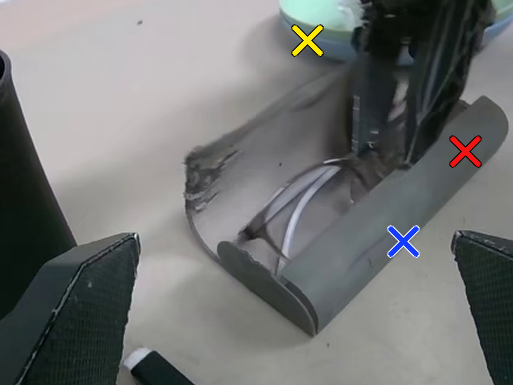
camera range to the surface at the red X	21.8 centimeters
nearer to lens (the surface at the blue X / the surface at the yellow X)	The surface at the blue X
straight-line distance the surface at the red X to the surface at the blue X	5.5 centimeters
